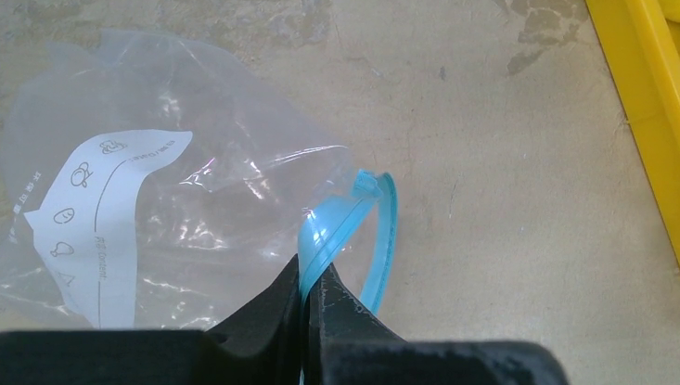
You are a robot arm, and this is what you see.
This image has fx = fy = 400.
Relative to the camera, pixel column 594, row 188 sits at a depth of 12.5 inches.
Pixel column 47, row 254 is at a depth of 11.8 inches.
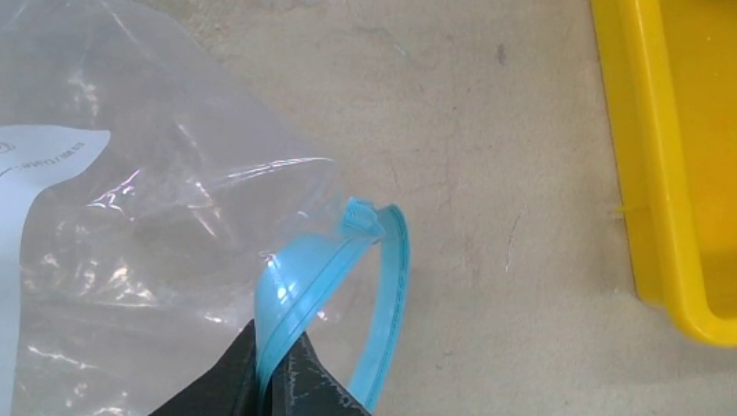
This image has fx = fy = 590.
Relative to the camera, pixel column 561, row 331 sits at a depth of 12.2 inches.
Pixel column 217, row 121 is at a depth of 12.0 inches.
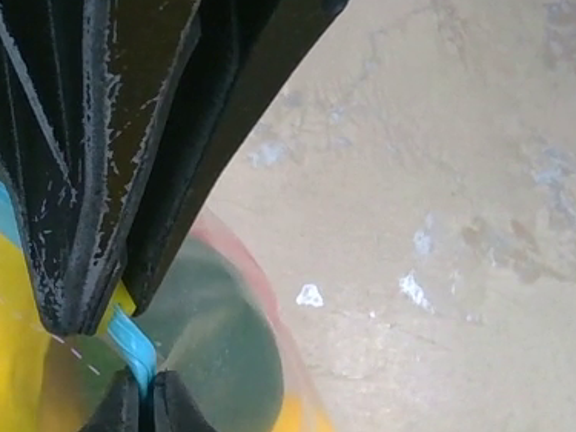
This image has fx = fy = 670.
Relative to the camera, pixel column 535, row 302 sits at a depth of 18.9 inches.
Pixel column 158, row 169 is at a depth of 4.5 inches.
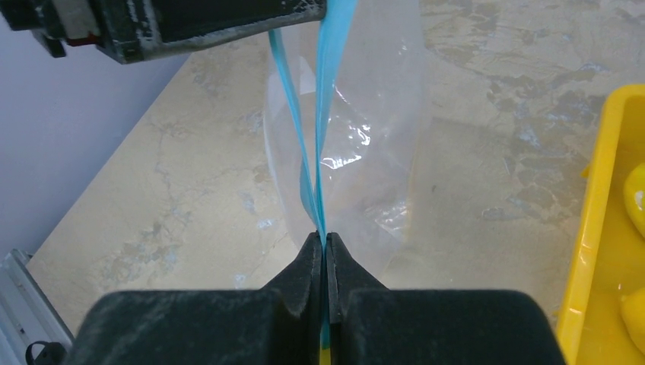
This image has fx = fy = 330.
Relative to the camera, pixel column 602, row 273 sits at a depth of 10.4 inches.
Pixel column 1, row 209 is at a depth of 18.5 inches.
